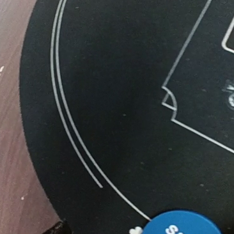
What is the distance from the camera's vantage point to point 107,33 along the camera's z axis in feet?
0.487

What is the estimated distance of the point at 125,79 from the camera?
13.3 cm

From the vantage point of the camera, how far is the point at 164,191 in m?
0.109

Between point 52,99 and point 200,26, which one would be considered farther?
point 52,99

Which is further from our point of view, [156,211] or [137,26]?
[137,26]

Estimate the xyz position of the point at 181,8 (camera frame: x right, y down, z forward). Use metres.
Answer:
(0.039, -0.071, 0.123)

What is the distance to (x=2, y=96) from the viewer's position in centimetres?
21.0

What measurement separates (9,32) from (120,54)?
177 mm

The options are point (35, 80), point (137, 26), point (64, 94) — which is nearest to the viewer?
point (137, 26)

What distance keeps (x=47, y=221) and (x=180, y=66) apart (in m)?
0.148

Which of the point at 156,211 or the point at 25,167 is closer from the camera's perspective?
the point at 156,211

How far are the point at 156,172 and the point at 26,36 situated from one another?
187 mm

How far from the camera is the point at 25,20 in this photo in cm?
21.8

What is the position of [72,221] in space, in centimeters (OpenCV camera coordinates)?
(-3.3, 7.2, 13.7)

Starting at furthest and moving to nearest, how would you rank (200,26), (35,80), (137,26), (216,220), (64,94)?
(35,80) > (64,94) > (137,26) > (200,26) > (216,220)

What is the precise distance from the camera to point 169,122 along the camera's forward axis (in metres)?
0.115

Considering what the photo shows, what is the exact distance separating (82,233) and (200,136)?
0.331 ft

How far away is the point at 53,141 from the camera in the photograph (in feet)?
0.513

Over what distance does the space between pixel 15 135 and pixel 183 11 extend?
0.171m

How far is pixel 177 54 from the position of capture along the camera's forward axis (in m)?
0.119

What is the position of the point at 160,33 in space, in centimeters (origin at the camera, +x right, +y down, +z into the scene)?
(2.6, -5.3, 12.7)

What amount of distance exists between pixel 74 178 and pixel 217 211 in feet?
0.305

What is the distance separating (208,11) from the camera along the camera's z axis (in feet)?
0.372
